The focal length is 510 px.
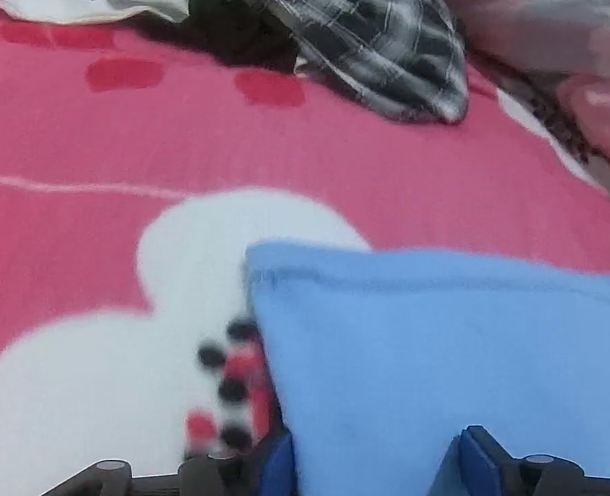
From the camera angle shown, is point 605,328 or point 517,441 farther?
point 605,328

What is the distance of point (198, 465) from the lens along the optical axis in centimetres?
9.5

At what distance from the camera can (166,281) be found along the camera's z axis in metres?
0.174

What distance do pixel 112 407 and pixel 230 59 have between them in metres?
0.241

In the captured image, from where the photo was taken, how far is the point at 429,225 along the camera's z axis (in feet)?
0.835

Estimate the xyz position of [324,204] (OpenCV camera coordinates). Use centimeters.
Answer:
(0.9, -2.0, 23.7)

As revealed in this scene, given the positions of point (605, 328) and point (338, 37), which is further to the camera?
point (338, 37)

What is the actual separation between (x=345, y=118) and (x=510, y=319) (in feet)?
0.531

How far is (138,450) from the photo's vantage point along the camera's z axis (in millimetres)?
129

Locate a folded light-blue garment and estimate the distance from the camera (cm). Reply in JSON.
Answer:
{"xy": [446, 359], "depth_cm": 17.9}

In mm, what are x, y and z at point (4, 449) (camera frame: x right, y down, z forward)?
(-83, 49, 112)

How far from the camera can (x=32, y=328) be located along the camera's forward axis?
141 mm

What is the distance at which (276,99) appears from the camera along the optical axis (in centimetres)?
29.4

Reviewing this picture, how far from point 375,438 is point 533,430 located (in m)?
0.067

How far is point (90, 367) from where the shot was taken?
141mm

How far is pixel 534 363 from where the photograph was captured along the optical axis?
0.190 meters

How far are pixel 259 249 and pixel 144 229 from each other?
0.045 metres

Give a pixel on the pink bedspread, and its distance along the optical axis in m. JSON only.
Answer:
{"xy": [3, 140], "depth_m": 0.191}

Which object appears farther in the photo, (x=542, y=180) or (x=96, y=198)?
(x=542, y=180)
